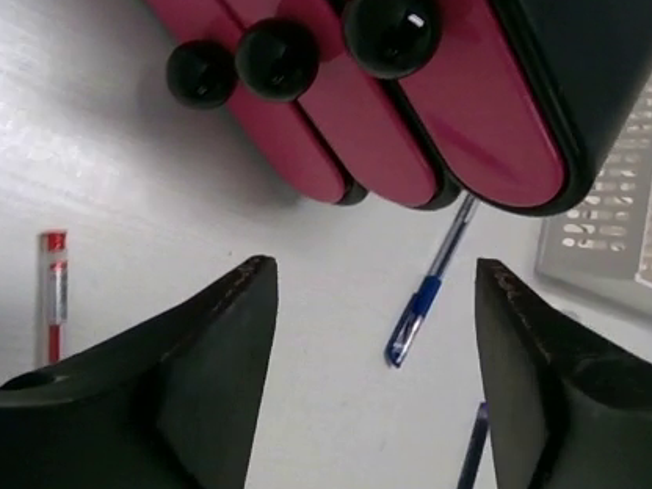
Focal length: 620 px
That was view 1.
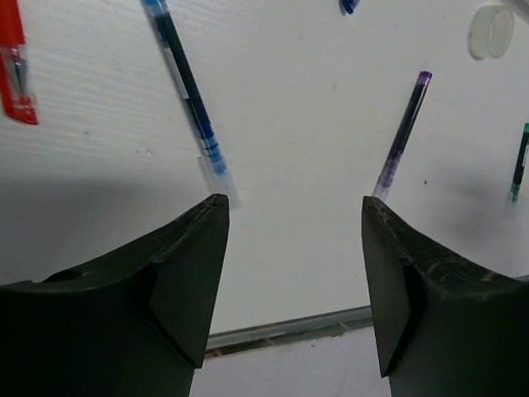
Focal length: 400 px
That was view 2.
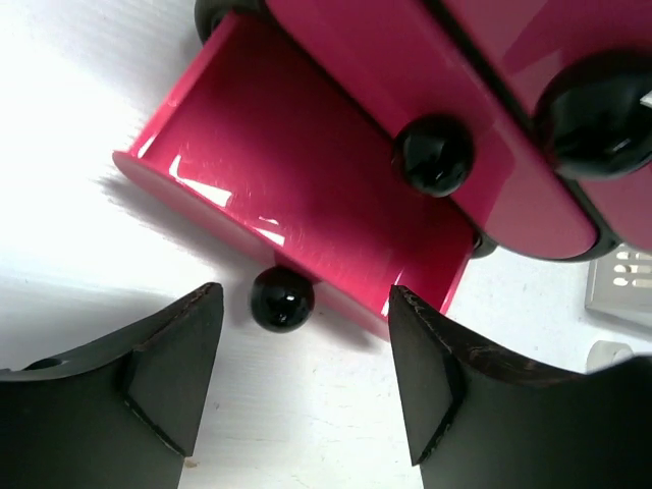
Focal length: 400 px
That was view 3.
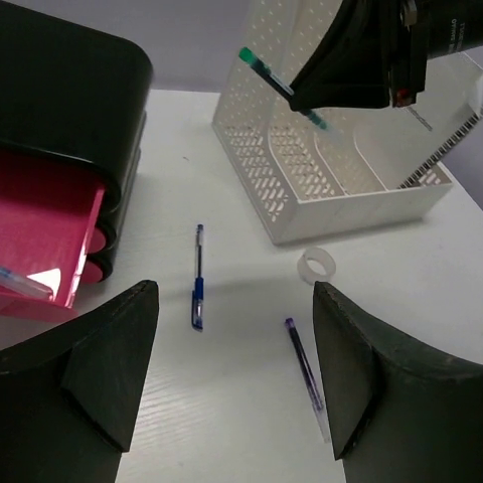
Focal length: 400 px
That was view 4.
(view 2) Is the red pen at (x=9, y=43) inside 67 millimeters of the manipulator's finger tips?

No.

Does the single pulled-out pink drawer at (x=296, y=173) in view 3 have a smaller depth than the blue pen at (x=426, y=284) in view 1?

Yes.

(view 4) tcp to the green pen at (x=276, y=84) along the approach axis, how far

About 217 millimeters.

